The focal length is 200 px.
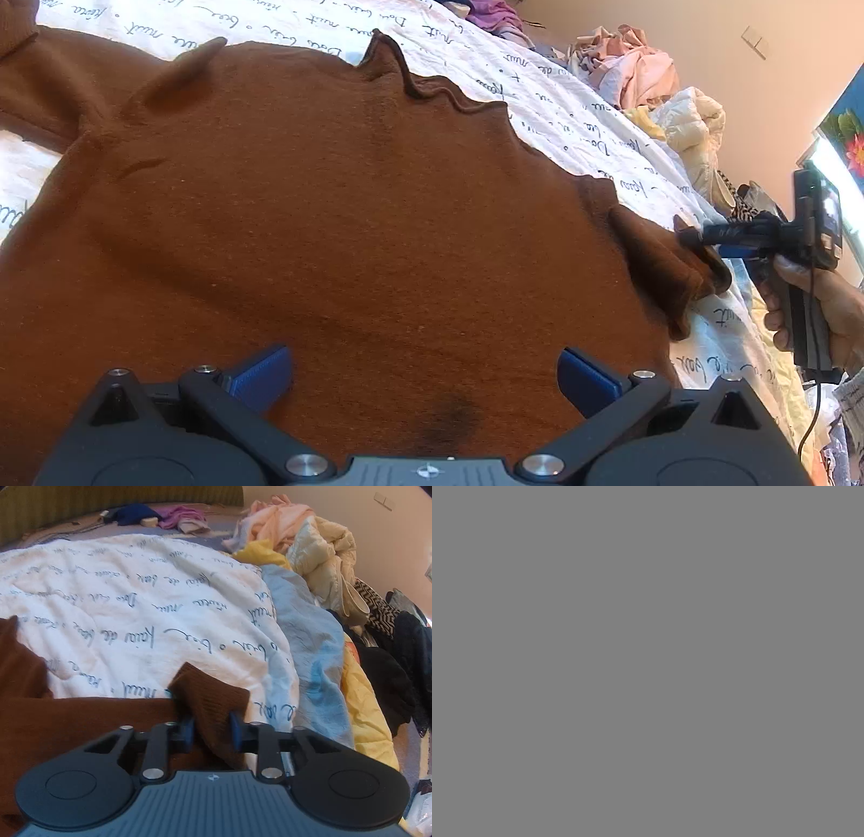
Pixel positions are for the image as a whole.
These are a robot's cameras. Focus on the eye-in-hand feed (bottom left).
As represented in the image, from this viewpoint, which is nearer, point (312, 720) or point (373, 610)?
point (312, 720)

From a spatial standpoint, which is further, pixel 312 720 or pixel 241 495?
pixel 241 495

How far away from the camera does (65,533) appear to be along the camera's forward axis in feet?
1.650

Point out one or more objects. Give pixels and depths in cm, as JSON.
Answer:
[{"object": "ribbed brown cuff", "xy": [211, 702], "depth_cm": 12.9}, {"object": "quilt", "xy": [135, 607], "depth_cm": 23.2}]

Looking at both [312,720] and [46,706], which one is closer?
[46,706]

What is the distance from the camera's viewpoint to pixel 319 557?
36.3 centimetres

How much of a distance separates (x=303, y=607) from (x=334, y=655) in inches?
4.27

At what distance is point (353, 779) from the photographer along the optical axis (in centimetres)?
4.5

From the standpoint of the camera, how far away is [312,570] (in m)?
0.399

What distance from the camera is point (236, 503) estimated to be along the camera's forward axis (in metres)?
1.358

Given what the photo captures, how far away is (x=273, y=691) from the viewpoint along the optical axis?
18.3 centimetres

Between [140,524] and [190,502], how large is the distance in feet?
2.588

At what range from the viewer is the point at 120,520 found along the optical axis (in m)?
0.585

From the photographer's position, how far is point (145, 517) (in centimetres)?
59.9

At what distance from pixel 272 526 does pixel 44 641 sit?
60.8 cm

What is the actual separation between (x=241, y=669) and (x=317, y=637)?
0.432 feet

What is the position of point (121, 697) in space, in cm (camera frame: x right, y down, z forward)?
(-7.9, 2.6, 16.0)

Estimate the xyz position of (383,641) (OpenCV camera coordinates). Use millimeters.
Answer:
(473, -73, 411)
